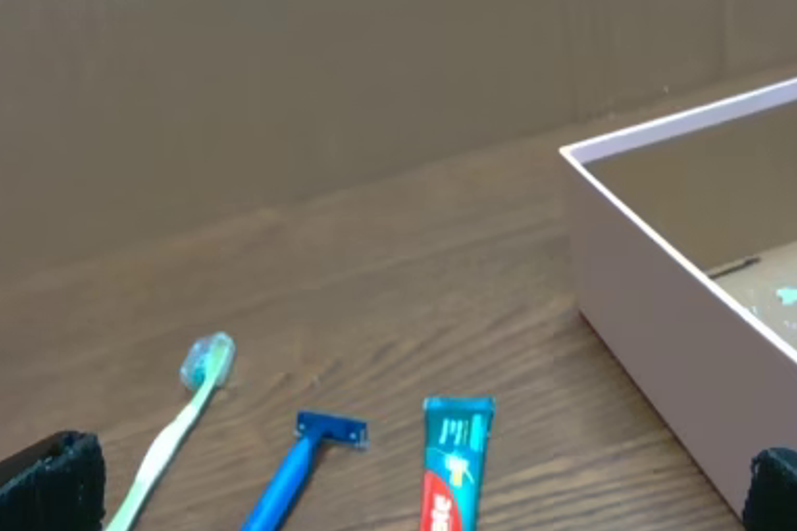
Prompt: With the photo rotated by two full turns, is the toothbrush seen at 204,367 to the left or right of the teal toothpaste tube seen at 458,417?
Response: Left

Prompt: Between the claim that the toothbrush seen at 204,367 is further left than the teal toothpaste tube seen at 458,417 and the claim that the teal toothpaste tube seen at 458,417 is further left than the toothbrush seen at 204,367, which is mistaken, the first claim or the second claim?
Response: The second claim

